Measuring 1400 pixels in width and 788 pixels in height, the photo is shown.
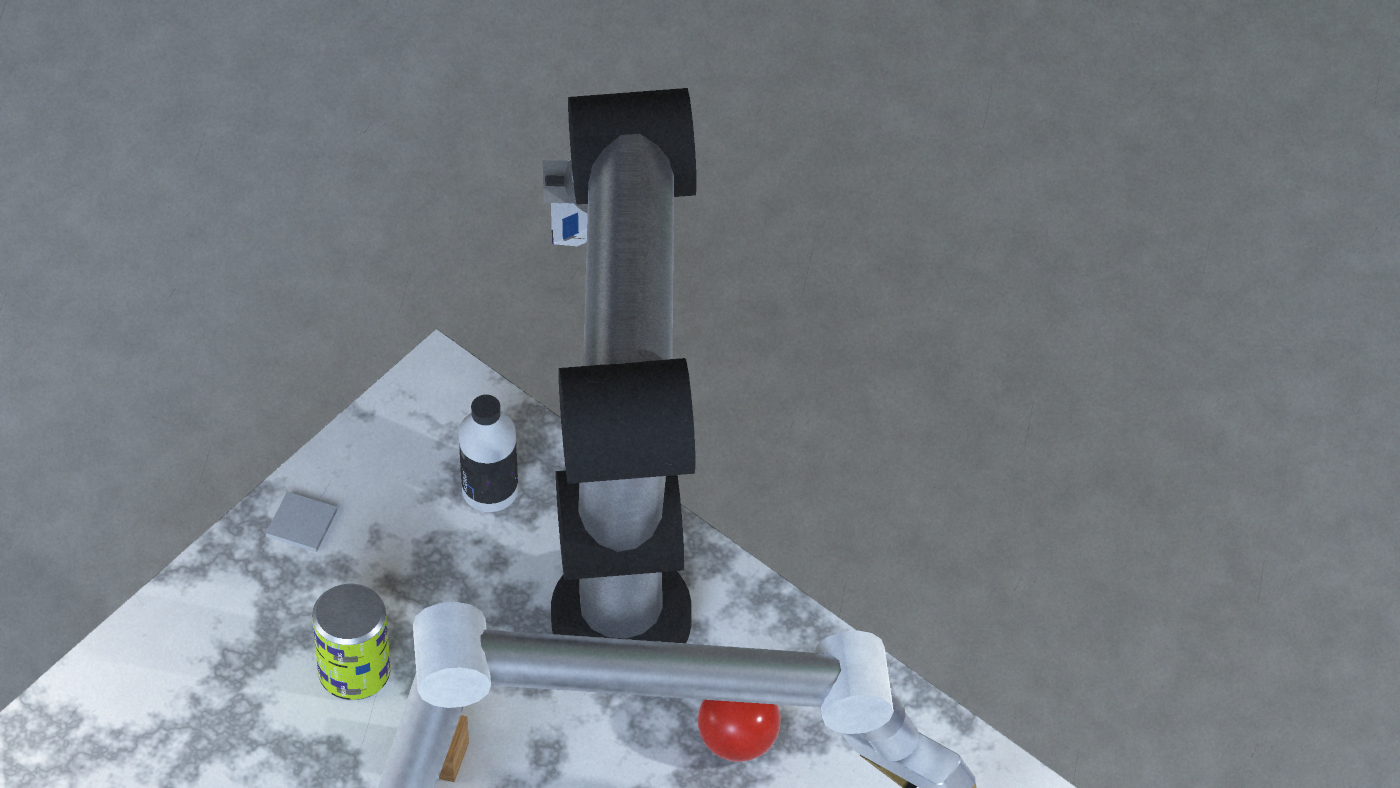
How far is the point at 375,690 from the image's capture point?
5175 mm

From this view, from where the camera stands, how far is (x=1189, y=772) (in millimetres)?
5960

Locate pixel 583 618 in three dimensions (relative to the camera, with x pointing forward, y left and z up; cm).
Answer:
(519.8, 11.9, -22.9)

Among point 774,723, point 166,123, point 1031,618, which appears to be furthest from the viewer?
point 166,123

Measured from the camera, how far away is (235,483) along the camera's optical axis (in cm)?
620.2

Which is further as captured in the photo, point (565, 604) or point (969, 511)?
point (969, 511)

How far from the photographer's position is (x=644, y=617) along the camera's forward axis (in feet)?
16.95

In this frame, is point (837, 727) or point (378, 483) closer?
point (837, 727)

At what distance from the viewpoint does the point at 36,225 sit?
643.8 cm

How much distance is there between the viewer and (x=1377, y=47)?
6619mm

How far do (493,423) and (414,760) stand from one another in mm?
544

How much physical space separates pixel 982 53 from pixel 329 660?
180.4 cm

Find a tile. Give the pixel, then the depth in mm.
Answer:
[301,521], 5303 mm

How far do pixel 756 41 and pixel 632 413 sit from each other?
77.45 inches

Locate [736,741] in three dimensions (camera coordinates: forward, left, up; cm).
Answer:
(508.5, -3.6, -34.7)

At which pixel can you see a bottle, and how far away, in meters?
(488, 456), 5.239 meters

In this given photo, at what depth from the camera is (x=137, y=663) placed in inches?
204.96

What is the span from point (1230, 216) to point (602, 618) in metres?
1.57

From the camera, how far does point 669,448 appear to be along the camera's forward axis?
4727mm
